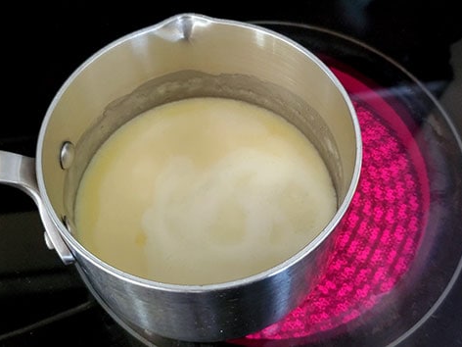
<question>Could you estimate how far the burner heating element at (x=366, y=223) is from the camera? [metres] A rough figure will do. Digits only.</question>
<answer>0.64</answer>
